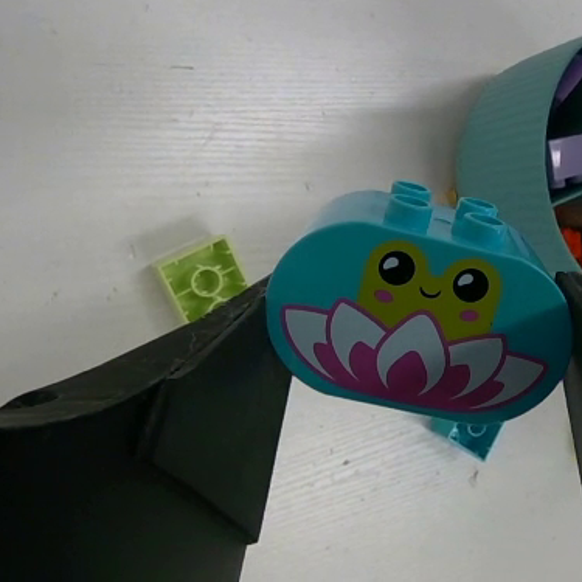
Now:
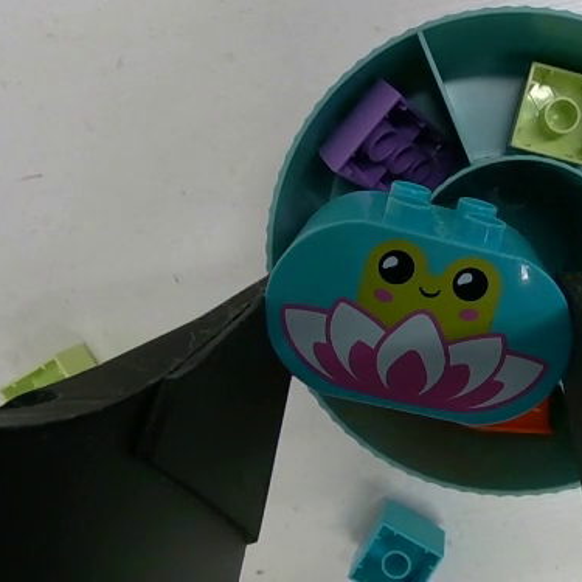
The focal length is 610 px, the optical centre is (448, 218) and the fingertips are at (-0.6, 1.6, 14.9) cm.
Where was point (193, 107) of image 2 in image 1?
[340, 45]
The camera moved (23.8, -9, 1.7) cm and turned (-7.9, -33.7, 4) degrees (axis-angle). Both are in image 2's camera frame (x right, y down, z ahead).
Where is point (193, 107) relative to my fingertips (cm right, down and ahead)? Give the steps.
In image 1: (340, 45)
Lens distortion: small
Corrected for the turn = (340, 45) rotated by (7.9, 33.7, -4) degrees = (702, -73)
Parallax in x = 702 − 193 = 509 px
Pixels from centre = 702 − 448 = 254 px
Depth = (focal length × move right − pixels from centre × move ahead) ÷ parallax = (610 × 23.8 − 254 × 1.7) ÷ 509 = (14518 − 431.8) ÷ 509 = 14086.2 ÷ 509 = 27.7 cm
Right of the camera = (x − centre x) × depth ÷ focal length = (193 − 448) × 27.7 ÷ 610 = -11.6 cm
Down from the camera = (y − centre y) × depth ÷ focal length = (107 − 218) × 27.7 ÷ 610 = -5.0 cm
From the fingertips = (right, down, depth) − fingertips = (-11.6, -5.0, 27.7) − (-0.6, 1.6, 14.9) = (-11.0, -6.6, 12.8) cm
Between the fingers? no
